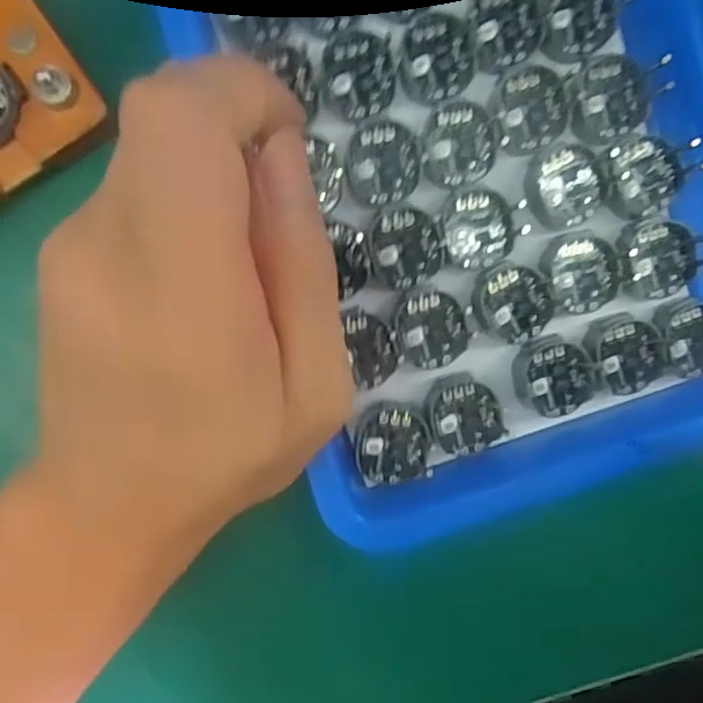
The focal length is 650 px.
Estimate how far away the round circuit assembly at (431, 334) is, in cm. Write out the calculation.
Endpoints: (430, 288), (430, 370)
Actual size ≈ 2.8 cm
Size in pixels = 370 − 288 = 82 px
Depth = focal length × actual size / size in pixels = 650 × 2.8 / 82 = 22.2 cm
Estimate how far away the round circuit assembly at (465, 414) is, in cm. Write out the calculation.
Endpoints: (451, 374), (479, 451)
Actual size ≈ 2.8 cm
Size in pixels = √((479 − 451)² + (451 − 374)²) = 82 px
Depth = focal length × actual size / size in pixels = 650 × 2.8 / 82 = 22.2 cm
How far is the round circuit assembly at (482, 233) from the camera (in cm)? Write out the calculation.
Endpoints: (477, 186), (477, 270)
Actual size ≈ 2.8 cm
Size in pixels = 270 − 186 = 84 px
Depth = focal length × actual size / size in pixels = 650 × 2.8 / 84 = 21.7 cm
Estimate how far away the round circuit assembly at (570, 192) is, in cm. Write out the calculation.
Endpoints: (564, 143), (564, 230)
Actual size ≈ 3.0 cm
Size in pixels = 230 − 143 = 87 px
Depth = focal length × actual size / size in pixels = 650 × 3.0 / 87 = 22.4 cm
